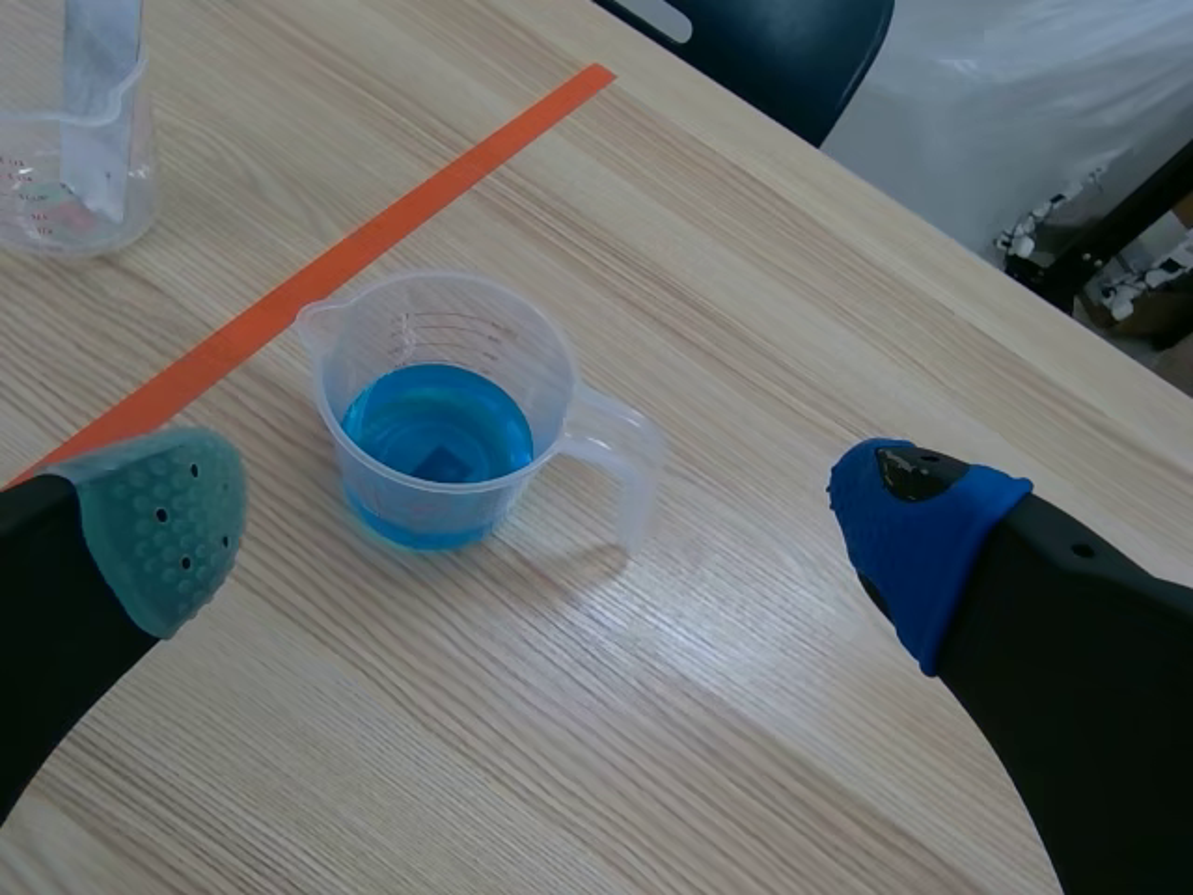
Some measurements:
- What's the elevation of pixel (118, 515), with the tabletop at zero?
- roughly 8.7 inches
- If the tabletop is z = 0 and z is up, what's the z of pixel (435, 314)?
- roughly 2.7 inches
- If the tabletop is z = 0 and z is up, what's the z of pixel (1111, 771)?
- roughly 9.9 inches
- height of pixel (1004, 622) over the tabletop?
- roughly 9.7 inches
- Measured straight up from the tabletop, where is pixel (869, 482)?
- roughly 9.1 inches
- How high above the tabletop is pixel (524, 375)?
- roughly 2.1 inches
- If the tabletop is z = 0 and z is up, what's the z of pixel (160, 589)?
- roughly 8.3 inches
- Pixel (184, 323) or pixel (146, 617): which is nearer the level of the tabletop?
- pixel (184, 323)
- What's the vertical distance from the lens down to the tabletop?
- roughly 12.3 inches
